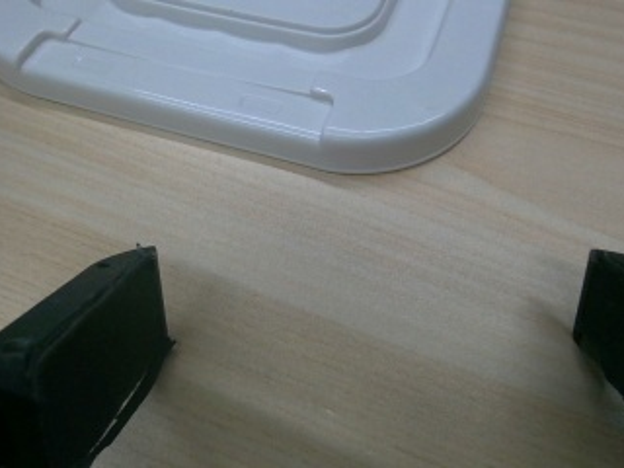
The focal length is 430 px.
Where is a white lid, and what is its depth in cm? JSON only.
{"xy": [336, 84], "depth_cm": 11.6}
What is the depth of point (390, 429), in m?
0.09
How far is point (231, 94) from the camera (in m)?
0.12
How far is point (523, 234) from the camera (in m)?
0.11
